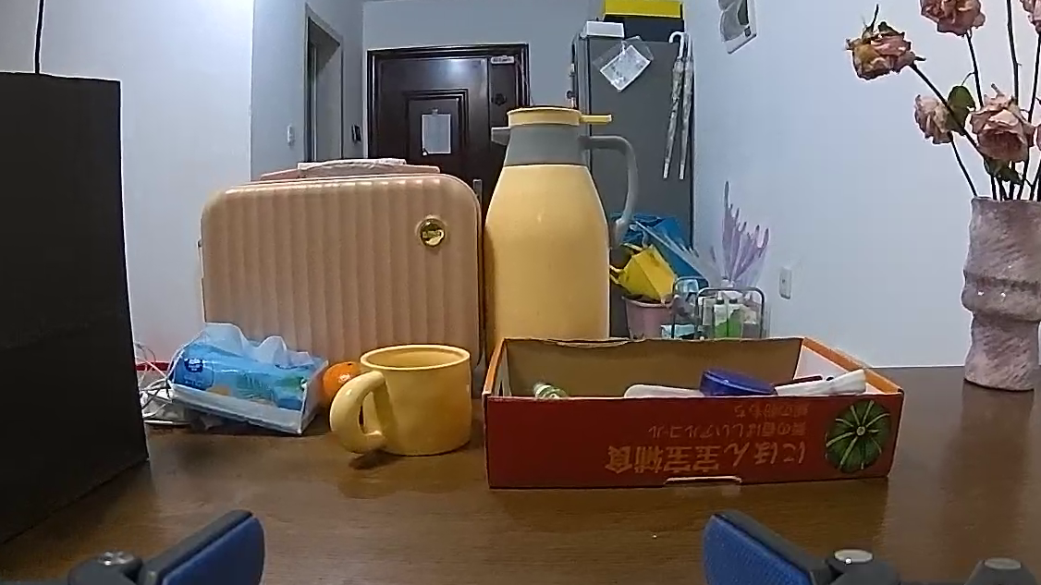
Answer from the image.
If the aim is to nudge the yellow thermos jug so it ends up nearer the tissue pack, should the gripper contact the yellow thermos jug on its right or left side from the camera's perspective?
Answer: right
Which half of the frame is the better place to drop a tool that must not touch the part of the pink case @ (338, 268), right or left?
Answer: right
Of the left or right border of the picture, which does the tissue pack sit nearer to?
Answer: left
Trimming the image upward from its lower edge, which of the tissue pack or the yellow thermos jug is the first to be trimmed off?
Answer: the tissue pack
